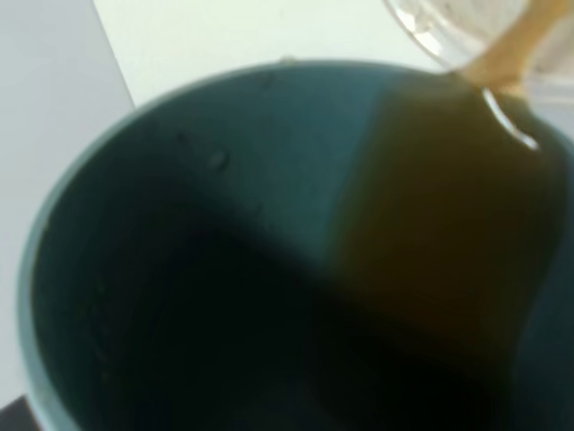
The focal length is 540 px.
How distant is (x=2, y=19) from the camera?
34.8 cm

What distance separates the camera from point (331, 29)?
0.224m

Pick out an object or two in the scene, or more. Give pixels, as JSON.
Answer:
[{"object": "teal cup", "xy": [179, 268]}]

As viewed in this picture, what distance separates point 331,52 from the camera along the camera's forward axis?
9.07 inches
